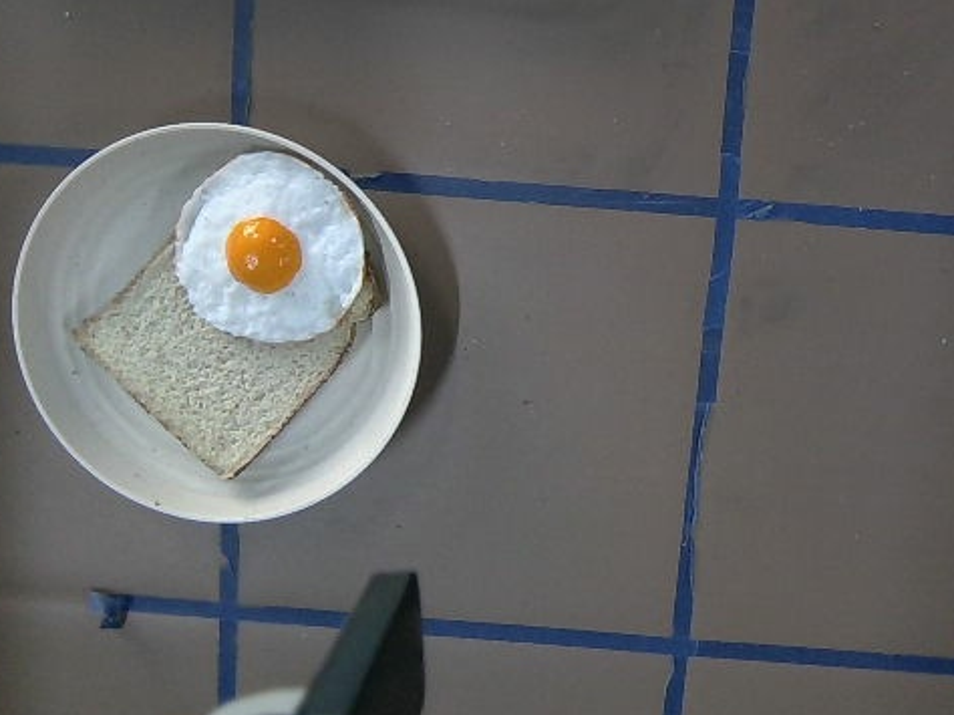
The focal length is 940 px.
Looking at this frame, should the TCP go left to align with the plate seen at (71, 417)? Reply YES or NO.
YES
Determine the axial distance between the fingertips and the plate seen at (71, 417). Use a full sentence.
Measured along the approach axis, the fingertips are short of the plate seen at (71, 417) by 0.305 meters.
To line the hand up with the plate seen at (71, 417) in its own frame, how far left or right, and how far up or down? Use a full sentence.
The alignment correction needed for the plate seen at (71, 417) in the gripper frame is 0.289 meters left and 0.059 meters down.
